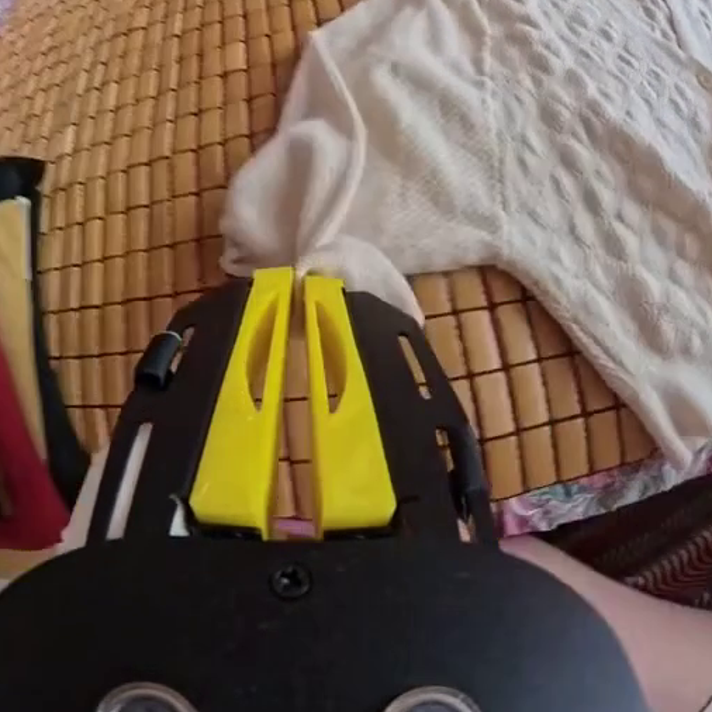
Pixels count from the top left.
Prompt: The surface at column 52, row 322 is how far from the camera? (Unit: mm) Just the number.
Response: 293

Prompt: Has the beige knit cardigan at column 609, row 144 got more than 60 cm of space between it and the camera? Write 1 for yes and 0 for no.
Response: 0

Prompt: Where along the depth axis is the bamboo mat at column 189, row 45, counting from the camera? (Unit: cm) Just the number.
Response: 30.2

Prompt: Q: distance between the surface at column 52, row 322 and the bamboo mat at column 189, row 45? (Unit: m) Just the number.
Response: 0.318

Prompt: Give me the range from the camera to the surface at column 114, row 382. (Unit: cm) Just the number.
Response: 28.5

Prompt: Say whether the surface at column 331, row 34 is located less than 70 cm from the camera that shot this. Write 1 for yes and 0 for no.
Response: 1

